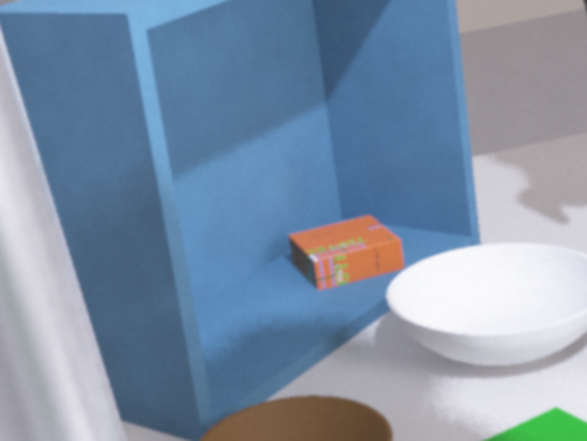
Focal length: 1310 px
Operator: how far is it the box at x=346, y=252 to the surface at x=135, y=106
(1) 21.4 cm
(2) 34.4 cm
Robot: 2
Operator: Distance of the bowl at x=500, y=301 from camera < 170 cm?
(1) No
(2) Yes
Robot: 2
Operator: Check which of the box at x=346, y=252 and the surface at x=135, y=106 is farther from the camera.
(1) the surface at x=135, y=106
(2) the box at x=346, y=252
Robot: 2
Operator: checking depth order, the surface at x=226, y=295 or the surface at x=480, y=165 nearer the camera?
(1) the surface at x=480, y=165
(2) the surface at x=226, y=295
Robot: 2
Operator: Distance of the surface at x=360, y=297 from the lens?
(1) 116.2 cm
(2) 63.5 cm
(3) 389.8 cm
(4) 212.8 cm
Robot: 1
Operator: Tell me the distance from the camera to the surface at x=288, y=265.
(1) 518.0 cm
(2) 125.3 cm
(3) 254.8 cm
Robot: 2
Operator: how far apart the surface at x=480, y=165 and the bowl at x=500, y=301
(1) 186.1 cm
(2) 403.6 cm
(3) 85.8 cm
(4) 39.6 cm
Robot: 4
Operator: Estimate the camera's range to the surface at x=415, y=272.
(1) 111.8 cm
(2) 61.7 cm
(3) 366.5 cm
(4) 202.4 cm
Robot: 1
